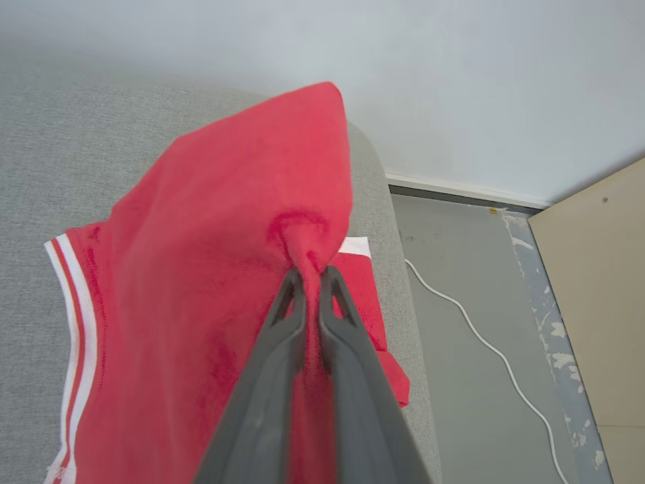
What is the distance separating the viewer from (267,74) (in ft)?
1.701

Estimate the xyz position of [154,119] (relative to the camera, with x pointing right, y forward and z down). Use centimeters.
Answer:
(-16.4, 33.0, -11.9)

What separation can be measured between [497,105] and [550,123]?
0.149 metres

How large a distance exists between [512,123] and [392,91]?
271 mm

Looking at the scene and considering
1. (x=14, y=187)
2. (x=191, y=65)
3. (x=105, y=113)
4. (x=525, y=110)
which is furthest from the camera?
(x=525, y=110)

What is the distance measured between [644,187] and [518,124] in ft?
1.314

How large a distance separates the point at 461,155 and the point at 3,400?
789 mm

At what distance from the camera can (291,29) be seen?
1.522 feet

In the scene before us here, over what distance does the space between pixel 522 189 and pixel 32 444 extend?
40.36 inches

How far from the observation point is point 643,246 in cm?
72.3

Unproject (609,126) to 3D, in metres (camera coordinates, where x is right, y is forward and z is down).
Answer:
(0.599, 0.684, -0.243)

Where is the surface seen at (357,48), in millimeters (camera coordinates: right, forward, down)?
(51, 496, -280)

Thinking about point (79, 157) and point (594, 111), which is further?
point (594, 111)

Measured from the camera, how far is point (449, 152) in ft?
2.354

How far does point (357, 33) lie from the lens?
0.477m

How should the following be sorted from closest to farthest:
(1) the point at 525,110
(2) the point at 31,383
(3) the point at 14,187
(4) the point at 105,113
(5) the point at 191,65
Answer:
(2) the point at 31,383 → (3) the point at 14,187 → (4) the point at 105,113 → (5) the point at 191,65 → (1) the point at 525,110

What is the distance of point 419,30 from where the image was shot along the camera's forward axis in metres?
0.480

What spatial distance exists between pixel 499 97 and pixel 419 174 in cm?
22.5

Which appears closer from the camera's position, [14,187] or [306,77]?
[14,187]

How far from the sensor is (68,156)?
0.276 meters

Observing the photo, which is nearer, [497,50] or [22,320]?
[22,320]

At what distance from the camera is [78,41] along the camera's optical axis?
44.1cm

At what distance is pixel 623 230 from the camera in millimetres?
773
